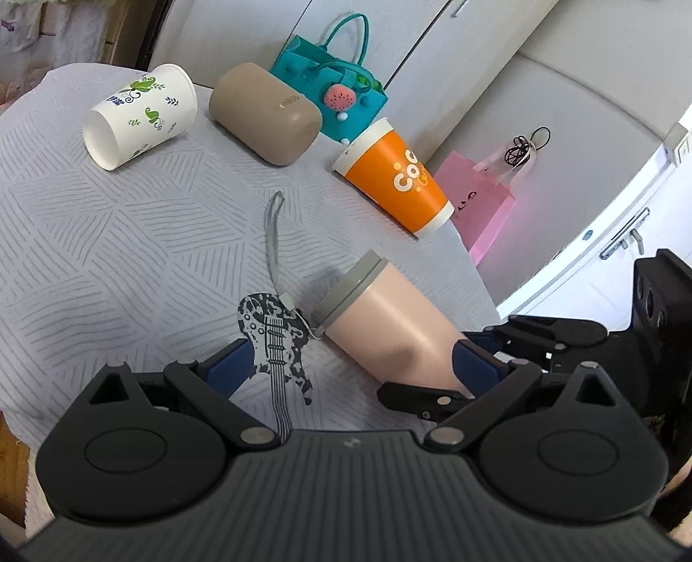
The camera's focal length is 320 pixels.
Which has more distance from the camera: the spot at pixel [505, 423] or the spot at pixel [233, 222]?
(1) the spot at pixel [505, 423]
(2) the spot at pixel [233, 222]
(2)
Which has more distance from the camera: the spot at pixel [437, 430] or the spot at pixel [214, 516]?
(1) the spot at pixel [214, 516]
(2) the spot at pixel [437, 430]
(2)
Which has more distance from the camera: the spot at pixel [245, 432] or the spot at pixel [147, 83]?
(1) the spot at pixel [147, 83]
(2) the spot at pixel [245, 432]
(1)
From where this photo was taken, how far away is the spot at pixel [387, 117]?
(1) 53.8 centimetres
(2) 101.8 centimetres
(2)
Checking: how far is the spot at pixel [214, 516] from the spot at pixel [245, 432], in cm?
2.5 centimetres
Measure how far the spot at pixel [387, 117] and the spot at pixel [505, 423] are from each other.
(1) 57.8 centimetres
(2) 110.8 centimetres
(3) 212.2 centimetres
(2)
